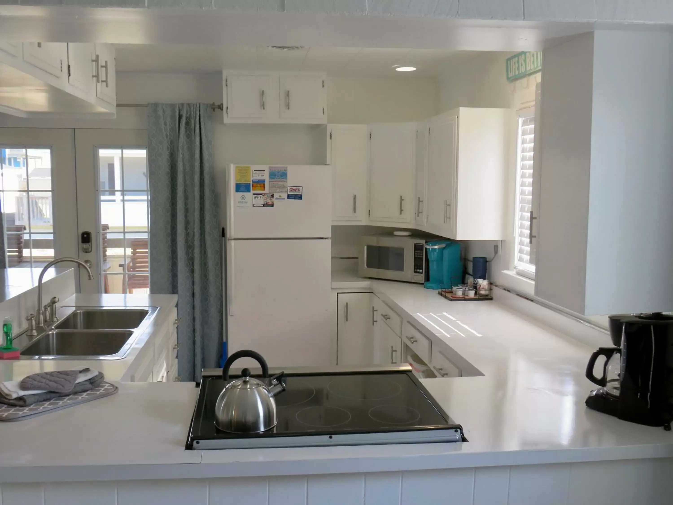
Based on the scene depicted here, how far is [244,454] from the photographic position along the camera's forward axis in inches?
59.1

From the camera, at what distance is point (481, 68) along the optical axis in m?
3.95

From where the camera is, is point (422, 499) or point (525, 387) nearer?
point (422, 499)

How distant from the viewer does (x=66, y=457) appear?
145 cm

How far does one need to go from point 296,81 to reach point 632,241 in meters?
3.32

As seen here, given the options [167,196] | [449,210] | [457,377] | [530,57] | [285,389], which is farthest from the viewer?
[167,196]

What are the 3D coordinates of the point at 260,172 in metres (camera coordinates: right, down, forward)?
(-0.54, -0.56, 4.27)

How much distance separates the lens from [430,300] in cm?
379

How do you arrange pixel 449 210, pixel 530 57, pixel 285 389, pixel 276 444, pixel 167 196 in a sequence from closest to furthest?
1. pixel 276 444
2. pixel 285 389
3. pixel 530 57
4. pixel 449 210
5. pixel 167 196

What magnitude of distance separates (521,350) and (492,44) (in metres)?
1.39

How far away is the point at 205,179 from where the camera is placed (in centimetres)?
462

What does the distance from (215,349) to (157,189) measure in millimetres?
1303

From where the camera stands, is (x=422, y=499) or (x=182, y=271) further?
(x=182, y=271)

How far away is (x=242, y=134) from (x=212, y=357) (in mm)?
1778

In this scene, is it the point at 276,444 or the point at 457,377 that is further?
the point at 457,377

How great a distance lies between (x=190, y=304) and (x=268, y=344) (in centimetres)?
77

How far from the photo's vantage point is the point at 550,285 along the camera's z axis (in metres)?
1.73

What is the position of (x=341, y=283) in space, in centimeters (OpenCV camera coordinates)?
(4, 23, 443)

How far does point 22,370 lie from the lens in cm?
214

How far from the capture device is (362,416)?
169cm

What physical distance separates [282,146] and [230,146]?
0.42 meters

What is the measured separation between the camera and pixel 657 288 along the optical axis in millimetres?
1612

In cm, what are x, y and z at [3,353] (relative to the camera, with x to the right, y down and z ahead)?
(-125, 38, 227)
